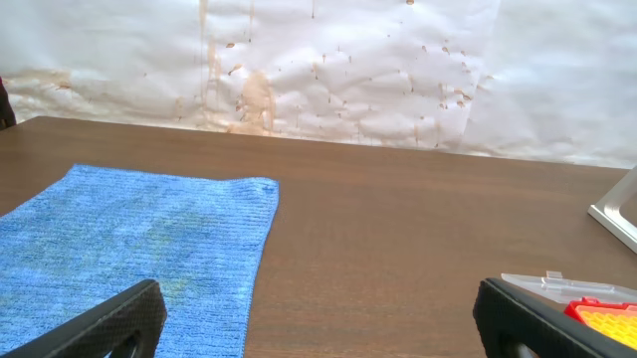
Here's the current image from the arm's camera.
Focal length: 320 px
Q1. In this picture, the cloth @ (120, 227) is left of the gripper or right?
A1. Left.

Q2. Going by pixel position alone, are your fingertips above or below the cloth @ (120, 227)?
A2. Below.

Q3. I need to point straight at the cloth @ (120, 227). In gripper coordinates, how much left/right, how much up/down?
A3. 9.0 in left, 5.3 in down.

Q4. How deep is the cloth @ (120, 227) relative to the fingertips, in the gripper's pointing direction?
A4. Roughly 8.4 in.

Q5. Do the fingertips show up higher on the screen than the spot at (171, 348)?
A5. Yes.

